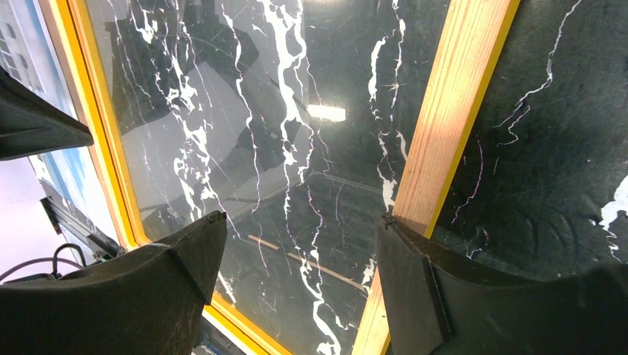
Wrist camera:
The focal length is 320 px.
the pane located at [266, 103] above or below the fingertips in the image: Above.
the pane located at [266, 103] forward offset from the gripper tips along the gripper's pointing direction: 0.074 m.
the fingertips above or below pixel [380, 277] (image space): Above.
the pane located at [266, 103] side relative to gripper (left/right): Left.
